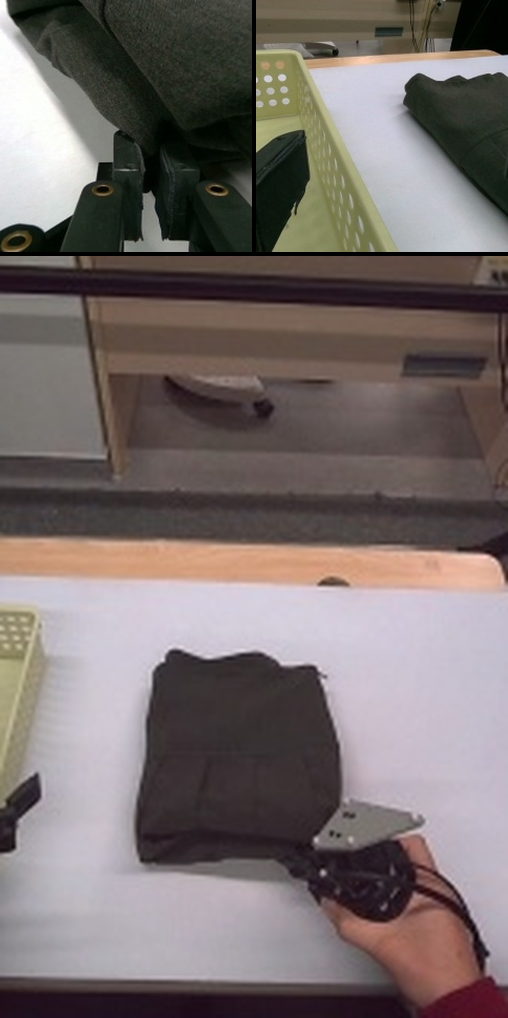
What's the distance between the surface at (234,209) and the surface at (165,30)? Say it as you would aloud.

two inches

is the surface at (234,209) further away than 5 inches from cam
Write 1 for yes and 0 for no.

0

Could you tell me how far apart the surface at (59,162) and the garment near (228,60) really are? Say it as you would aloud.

four inches

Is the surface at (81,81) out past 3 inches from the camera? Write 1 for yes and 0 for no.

1

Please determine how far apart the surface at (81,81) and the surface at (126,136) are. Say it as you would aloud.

one inch

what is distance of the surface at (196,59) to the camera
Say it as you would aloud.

three inches

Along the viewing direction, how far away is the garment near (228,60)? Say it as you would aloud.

three inches

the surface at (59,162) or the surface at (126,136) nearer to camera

the surface at (126,136)

